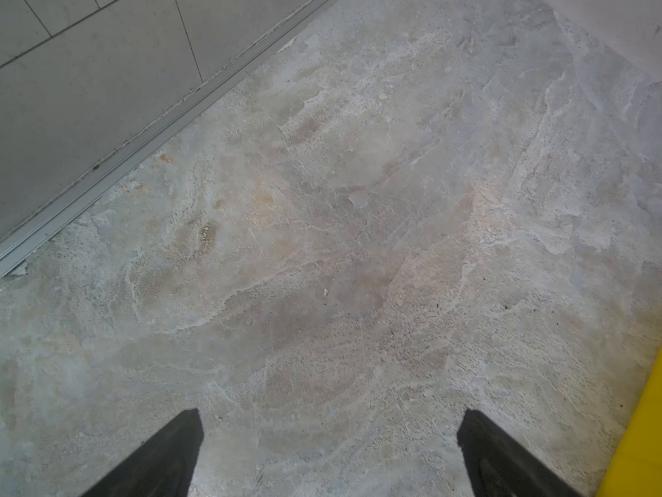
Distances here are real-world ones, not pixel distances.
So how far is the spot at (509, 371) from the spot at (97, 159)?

Around 37.3 centimetres

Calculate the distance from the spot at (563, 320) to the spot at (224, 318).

Around 26.3 centimetres

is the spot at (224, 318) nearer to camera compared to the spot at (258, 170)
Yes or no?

Yes

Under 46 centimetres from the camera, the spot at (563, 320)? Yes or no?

Yes

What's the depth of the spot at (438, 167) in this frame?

Around 25.3 centimetres

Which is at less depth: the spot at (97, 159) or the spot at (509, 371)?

The spot at (509, 371)

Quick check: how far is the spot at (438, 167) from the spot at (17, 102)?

Around 31.1 centimetres

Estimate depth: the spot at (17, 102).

Around 18.9 centimetres

